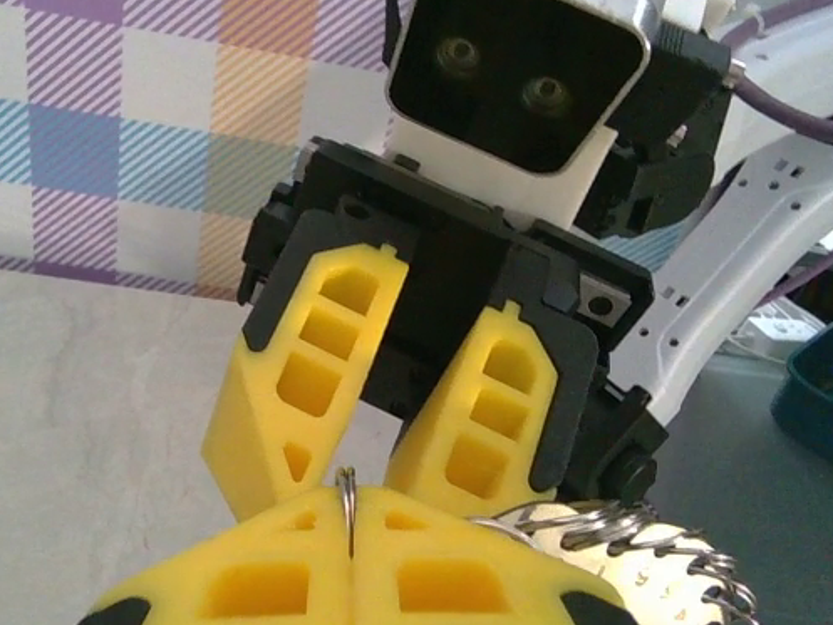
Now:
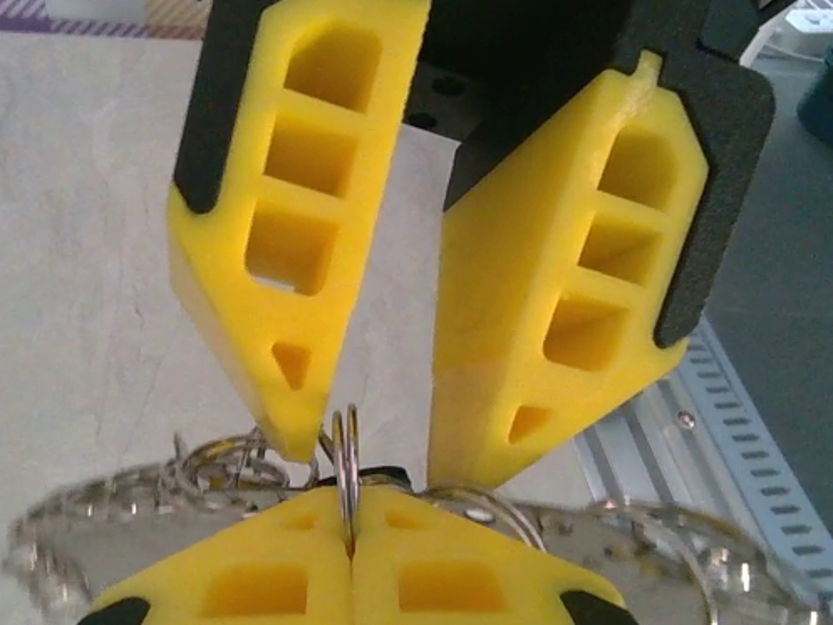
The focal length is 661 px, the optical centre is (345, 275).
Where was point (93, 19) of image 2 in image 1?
[151, 275]
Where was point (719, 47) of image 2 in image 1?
moved
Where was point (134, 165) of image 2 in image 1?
[165, 406]
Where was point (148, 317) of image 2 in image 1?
[154, 550]
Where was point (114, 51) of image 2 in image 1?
[165, 304]
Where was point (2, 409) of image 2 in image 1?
out of view
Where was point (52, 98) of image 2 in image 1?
[106, 340]
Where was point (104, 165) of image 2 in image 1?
[139, 403]
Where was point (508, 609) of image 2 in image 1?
on the gripper
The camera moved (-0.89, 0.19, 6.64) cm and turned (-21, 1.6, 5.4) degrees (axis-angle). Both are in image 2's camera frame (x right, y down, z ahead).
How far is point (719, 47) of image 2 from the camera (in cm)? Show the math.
Match in image 1: it moved, so can't triangulate
Depth by eye ≈ 8.9 cm
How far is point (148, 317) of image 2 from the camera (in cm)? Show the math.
Match in image 1: (154, 550)
Lens distortion: small
Without the rotation = (154, 550) rotated by (21, -1.6, -5.4) degrees = (164, 311)
Shift in x = 164 - 148 = 16 px
Pixels from centre = 164 - 345 = -181 px
Depth = (focal length · move right - pixels from centre · move ahead) / shift = (661 · (-0.89) - (-181) · 6.64) / 16 = (-588.29 - (-1201.84)) / 16 = 613.55 / 16 = 38.3 cm
